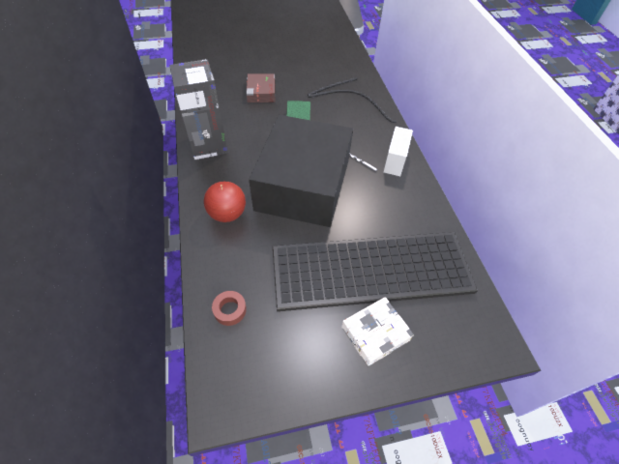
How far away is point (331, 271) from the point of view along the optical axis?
2.351 ft

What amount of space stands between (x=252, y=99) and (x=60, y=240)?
55.4 cm

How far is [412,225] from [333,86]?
48.1 cm

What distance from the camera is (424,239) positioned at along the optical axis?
760 mm

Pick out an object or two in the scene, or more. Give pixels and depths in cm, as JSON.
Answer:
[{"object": "box", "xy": [376, 331], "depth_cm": 63.7}]

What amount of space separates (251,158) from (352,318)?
1.463ft

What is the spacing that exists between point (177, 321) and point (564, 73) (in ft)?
7.96

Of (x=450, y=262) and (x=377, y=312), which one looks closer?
(x=377, y=312)

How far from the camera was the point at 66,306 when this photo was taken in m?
0.68

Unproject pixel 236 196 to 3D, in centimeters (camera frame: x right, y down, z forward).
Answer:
(-13.8, -6.7, 74.7)

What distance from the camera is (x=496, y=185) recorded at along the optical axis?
3.624 ft

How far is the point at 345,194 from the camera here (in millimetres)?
842

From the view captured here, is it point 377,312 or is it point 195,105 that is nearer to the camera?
point 377,312

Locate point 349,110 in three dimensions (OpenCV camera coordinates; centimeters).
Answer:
(10.2, -30.9, 100.6)

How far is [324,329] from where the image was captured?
66.7 cm

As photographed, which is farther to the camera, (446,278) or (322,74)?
(322,74)

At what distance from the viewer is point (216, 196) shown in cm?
73.7

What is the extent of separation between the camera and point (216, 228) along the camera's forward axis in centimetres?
78.2
